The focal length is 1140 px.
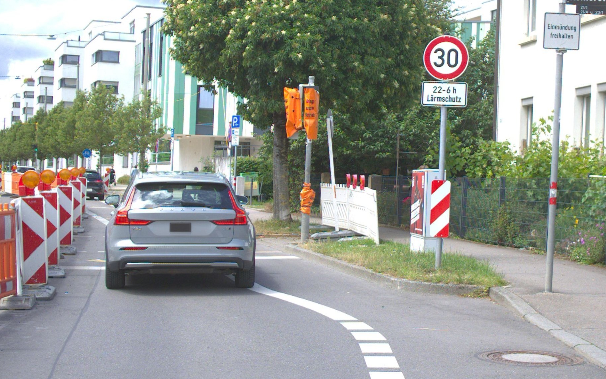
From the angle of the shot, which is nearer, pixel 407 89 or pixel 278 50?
pixel 278 50

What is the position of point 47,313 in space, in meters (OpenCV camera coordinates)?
(-2.67, 1.28, 11.96)

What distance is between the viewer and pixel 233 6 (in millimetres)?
24429

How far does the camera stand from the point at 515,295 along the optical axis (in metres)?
13.0

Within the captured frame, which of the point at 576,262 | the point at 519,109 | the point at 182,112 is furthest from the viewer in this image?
the point at 182,112

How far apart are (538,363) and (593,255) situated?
8.62m

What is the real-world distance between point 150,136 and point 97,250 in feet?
134

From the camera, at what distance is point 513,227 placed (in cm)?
2112

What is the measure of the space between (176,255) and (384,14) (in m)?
13.0

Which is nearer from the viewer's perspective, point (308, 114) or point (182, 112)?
point (308, 114)

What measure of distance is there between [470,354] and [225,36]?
16130 mm

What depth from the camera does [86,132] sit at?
248ft

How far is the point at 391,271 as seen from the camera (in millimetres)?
15442

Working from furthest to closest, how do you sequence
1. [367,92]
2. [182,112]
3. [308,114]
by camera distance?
[182,112]
[367,92]
[308,114]

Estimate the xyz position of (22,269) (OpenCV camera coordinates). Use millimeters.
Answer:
(-3026, 855, 12323)

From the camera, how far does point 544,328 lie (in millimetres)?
11156

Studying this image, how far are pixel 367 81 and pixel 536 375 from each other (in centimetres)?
1653

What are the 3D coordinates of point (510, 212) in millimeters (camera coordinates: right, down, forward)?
(3886, 427, 21417)

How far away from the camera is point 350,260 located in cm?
1773

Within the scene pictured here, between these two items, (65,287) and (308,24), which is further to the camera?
(308,24)

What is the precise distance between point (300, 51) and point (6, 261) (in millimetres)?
12630

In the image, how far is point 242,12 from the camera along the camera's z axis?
79.5 feet

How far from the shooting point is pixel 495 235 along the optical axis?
23448 mm
